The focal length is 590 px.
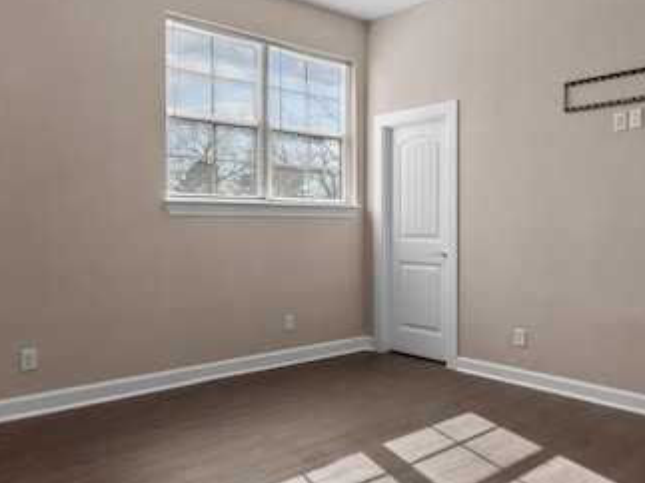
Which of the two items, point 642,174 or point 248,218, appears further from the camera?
point 248,218

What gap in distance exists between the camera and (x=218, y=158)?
4.82m

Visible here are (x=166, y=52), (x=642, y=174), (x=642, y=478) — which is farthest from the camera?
(x=166, y=52)

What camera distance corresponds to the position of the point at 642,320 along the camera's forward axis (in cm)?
368

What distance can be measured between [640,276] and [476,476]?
188 cm

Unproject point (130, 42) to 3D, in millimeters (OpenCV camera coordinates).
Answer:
(-1317, -1364, 4326)

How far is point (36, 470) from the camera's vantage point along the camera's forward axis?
2.94 m

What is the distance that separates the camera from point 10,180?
150 inches

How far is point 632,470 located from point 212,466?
2.10 meters

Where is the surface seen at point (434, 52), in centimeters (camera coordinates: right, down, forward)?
(97, -159, 509)

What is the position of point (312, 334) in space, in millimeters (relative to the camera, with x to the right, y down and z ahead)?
(-77, 848, 5272)

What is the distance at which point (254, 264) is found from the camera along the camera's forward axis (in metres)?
4.91

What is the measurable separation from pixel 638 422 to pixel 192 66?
13.2 feet

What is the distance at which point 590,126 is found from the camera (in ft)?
13.1

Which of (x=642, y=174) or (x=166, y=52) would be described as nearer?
(x=642, y=174)

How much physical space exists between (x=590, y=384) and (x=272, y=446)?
2.27 metres

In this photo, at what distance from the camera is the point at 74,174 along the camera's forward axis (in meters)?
4.07

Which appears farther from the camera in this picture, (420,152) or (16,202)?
(420,152)

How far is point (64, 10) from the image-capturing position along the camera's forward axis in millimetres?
4061

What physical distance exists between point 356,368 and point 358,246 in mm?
1242

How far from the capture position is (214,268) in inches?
185

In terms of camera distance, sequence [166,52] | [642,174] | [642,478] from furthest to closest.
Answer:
[166,52] > [642,174] > [642,478]

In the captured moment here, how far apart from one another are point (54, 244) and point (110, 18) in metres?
1.58
